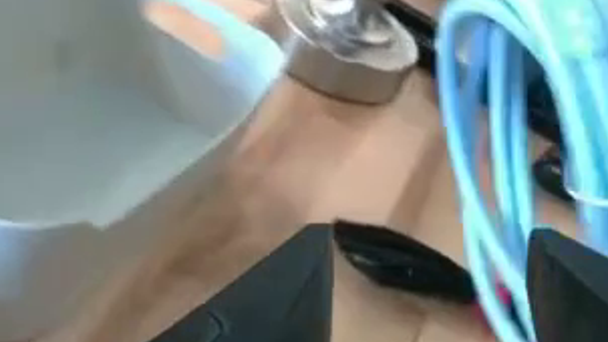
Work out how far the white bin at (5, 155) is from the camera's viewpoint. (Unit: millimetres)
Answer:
roughly 346 millimetres
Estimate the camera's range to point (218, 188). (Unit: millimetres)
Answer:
roughly 388 millimetres
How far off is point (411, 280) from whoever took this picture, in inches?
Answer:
roughly 14.4 inches
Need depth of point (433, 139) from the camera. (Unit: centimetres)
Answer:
roughly 50.8 centimetres
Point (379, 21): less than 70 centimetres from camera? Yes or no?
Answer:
yes
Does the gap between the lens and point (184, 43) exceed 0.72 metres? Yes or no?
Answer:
no
